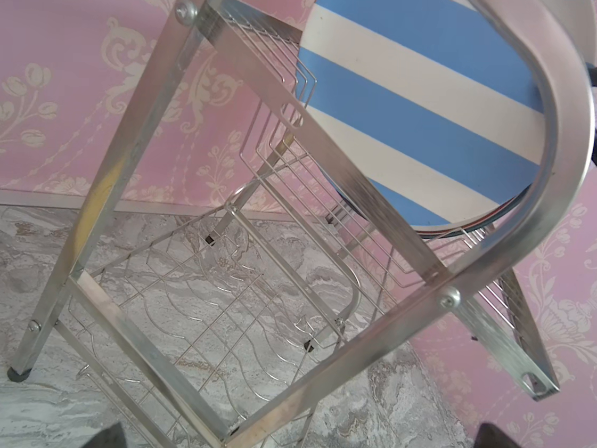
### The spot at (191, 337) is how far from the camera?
45.3 cm

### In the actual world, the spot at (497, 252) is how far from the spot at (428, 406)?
68.5 cm

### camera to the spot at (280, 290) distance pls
63.4 cm

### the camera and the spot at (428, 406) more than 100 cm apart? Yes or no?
No

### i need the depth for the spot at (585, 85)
11.8 cm

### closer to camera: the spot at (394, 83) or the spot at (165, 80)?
The spot at (165, 80)

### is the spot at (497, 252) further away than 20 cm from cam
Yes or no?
No

